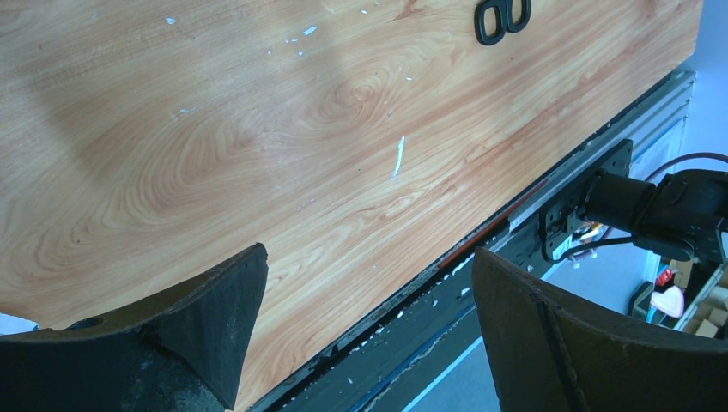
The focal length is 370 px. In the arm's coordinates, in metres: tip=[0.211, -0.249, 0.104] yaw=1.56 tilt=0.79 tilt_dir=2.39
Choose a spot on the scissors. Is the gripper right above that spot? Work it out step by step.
Scissors: at (512, 25)
Going straight down, the gripper lands at: (276, 193)
Error right in the picture ≈ 0.202 m
Error up in the picture ≈ 0.110 m
Picture right, in the arm's axes = (cos(yaw), sin(yaw)) = (cos(1.56), sin(1.56)) = (0.011, 1.000)
Picture up, in the arm's axes = (-sin(yaw), cos(yaw)) = (-1.000, 0.011)
Move = error right · picture right + error up · picture up = 0.202 · (0.011, 1.000) + 0.110 · (-1.000, 0.011) = (-0.108, 0.203) m
New position = tip + move = (0.211, -0.249) + (-0.108, 0.203) = (0.103, -0.046) m
Distance to move = √((-0.108)² + 0.203²) = 0.230 m
Lined up (within 0.02 m)? 0.230 ≥ 0.02, so no
